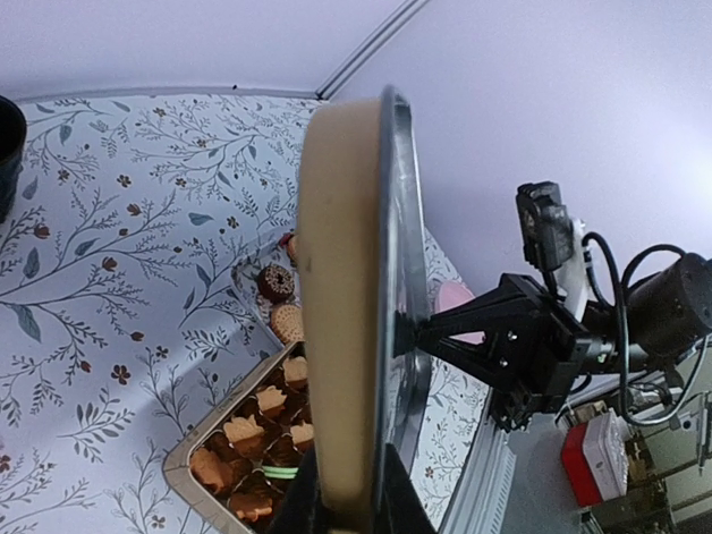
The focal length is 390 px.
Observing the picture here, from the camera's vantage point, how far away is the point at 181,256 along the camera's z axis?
375mm

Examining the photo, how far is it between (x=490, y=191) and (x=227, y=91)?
579 mm

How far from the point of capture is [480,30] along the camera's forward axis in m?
0.698

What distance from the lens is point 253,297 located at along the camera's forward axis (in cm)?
41.4

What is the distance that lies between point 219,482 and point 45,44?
1.524 ft

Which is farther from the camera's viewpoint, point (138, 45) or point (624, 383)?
point (138, 45)

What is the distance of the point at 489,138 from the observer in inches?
30.55

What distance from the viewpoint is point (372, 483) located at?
6.2cm

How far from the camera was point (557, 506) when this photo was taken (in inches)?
25.91

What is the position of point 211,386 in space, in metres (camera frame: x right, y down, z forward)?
(-0.132, 0.110, 0.327)

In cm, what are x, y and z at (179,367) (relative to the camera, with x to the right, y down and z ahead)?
(-15.8, 9.1, 31.4)

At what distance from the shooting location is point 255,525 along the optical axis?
24.8 cm

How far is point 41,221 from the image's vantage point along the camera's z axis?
0.890 feet

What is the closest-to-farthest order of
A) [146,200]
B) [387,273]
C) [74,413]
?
[387,273] < [74,413] < [146,200]

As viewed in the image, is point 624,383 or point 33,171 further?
point 33,171

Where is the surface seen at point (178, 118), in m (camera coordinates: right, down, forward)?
(-0.246, -0.206, 0.471)

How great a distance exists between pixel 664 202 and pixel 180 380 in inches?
35.55

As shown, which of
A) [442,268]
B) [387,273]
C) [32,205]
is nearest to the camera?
[387,273]

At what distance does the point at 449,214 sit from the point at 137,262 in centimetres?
70.0

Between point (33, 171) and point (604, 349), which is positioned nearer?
point (604, 349)

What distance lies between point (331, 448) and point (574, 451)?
982 mm

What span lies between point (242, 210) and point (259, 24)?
31.0 cm

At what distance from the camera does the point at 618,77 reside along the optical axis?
599mm
